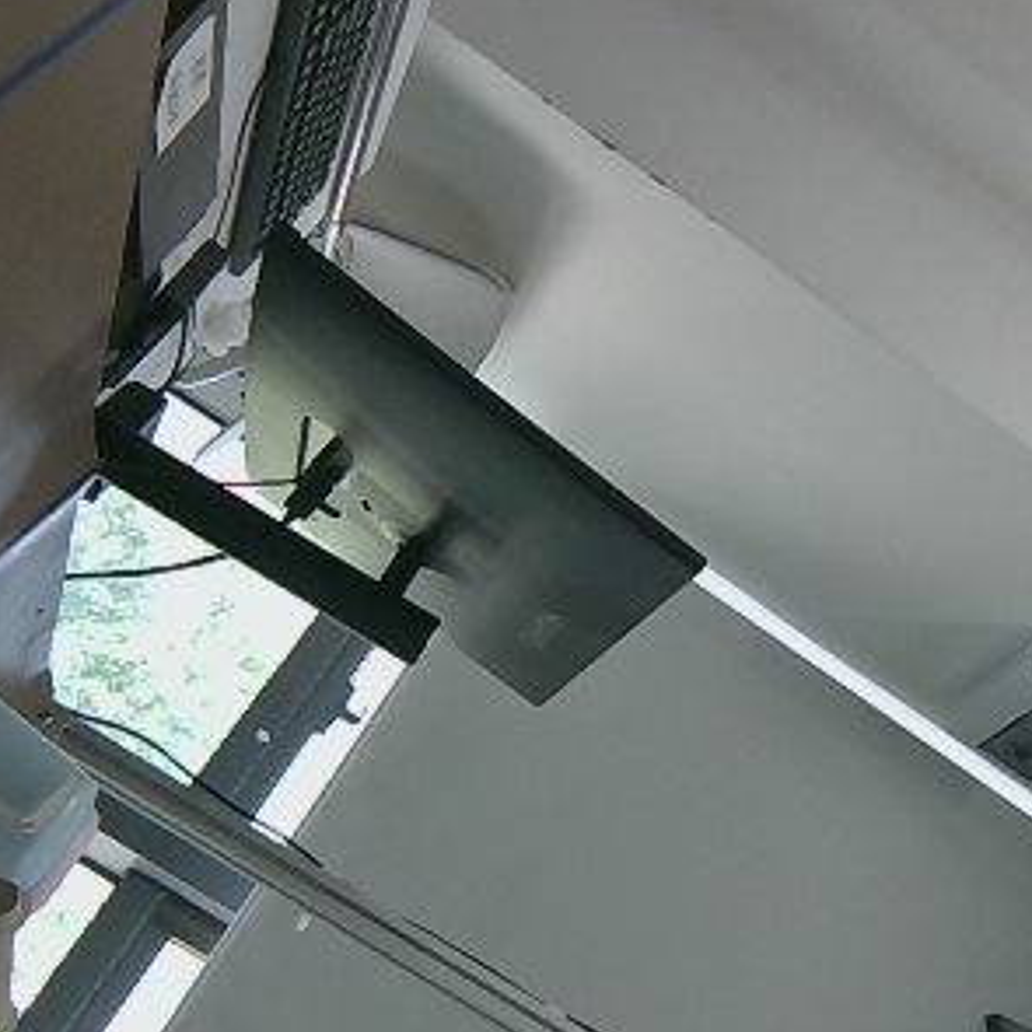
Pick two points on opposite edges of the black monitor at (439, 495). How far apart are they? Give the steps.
Real size ≈ 31.2 cm
Edges: (249, 345), (617, 636)
Size in the image = √((617 − 249)² + (636 − 345)²) = 469 px
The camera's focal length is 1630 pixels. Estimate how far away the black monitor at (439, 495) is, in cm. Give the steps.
Distance = focal length × real size ÷ size in the image = 1630 × 31.2 ÷ 469 = 108.4 cm
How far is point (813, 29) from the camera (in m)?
2.405
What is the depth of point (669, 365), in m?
2.569
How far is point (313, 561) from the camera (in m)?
1.159
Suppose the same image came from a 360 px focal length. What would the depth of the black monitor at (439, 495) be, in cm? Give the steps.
Distance = focal length × real size ÷ size in the image = 360 × 31.2 ÷ 469 = 23.9 cm
